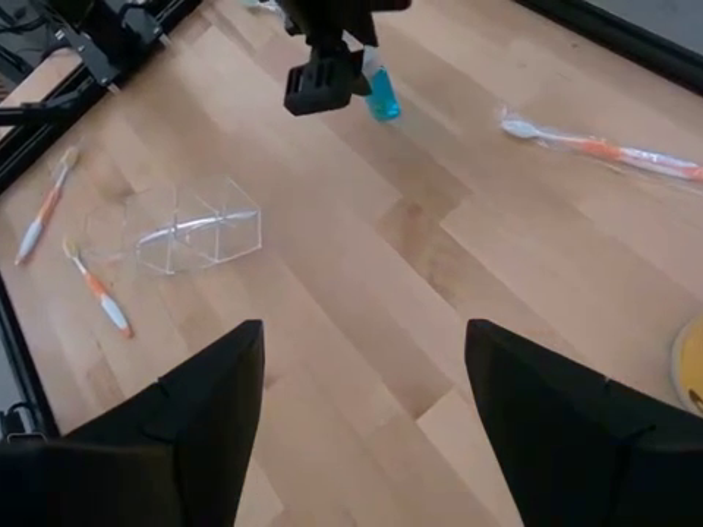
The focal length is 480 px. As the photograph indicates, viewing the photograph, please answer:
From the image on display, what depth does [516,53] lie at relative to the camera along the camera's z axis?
509 mm

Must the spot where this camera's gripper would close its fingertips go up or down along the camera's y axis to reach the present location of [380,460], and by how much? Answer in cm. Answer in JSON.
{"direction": "down", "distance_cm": 15.3}

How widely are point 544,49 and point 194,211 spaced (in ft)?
1.41

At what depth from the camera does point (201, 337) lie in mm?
512

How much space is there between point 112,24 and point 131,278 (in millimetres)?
382

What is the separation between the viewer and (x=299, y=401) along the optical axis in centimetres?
45.3

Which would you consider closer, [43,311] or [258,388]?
[258,388]

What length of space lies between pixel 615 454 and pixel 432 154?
46.1 centimetres

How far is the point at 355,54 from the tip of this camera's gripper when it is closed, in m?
0.32

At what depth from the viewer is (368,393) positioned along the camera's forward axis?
0.44m

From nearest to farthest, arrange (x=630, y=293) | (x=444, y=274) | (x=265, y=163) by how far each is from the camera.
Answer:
(x=630, y=293)
(x=444, y=274)
(x=265, y=163)

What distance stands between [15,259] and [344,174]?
499 millimetres

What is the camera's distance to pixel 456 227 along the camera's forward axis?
1.523 feet

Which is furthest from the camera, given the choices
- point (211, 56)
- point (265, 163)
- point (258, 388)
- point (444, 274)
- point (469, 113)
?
point (211, 56)

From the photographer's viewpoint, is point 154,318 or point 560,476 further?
point 154,318

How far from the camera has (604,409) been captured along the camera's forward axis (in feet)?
0.22

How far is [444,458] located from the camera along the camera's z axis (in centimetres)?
39.9

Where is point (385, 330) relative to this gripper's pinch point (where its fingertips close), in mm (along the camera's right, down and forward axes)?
(27, 45, 342)

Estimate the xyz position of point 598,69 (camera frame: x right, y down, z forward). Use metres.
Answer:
(0.240, -0.189, 0.474)

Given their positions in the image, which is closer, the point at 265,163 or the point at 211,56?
the point at 265,163

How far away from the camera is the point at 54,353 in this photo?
0.57 meters

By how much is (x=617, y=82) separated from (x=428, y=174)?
194mm

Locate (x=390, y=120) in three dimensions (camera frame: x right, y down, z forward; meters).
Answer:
(0.042, -0.158, 0.530)

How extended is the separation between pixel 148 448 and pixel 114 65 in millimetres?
783

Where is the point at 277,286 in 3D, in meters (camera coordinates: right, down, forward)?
(-0.079, 0.024, 0.504)

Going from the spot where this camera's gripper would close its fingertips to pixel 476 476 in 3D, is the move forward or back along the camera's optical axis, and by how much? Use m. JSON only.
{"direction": "forward", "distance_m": 0.279}

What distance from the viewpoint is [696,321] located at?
0.36 meters
